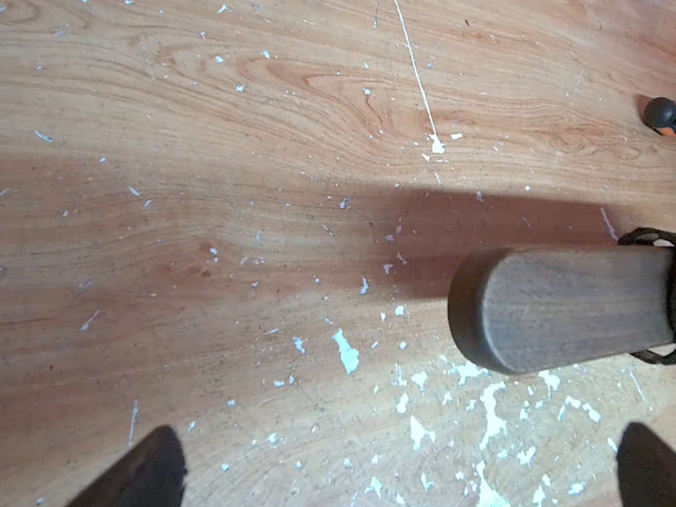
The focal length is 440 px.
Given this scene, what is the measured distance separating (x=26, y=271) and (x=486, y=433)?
0.749ft

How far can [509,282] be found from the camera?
0.171 meters

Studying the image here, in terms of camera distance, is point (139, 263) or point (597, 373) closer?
point (139, 263)

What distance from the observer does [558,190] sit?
0.329 metres

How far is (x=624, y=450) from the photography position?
91 millimetres

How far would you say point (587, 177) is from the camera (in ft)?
1.140

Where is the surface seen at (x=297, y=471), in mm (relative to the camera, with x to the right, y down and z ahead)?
(-15, 87, 211)

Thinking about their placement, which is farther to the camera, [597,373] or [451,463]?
[597,373]

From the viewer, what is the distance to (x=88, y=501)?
8.3 centimetres

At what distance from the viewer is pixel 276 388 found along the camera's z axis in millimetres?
215

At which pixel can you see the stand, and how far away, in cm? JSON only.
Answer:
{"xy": [558, 312], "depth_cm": 18.2}

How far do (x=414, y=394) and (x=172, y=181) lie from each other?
156 millimetres

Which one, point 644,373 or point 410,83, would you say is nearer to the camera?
point 410,83

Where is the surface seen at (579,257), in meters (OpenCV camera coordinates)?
(0.109, 0.002, 0.189)

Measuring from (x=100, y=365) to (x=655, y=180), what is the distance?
45.8 centimetres

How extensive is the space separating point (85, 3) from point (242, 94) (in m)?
0.080

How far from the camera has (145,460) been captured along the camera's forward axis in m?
0.093

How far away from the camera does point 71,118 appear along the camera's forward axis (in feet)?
0.677
